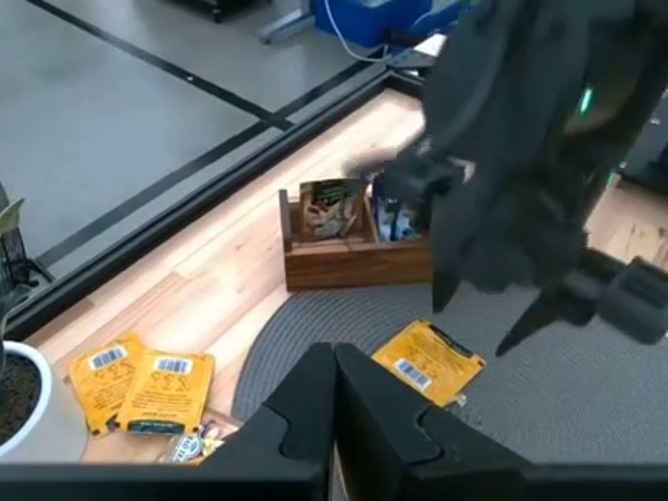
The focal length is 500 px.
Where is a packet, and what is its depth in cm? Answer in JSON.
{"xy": [420, 355], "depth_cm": 40.5}
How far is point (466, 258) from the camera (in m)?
0.253
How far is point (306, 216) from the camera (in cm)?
46.6
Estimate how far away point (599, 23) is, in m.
0.185
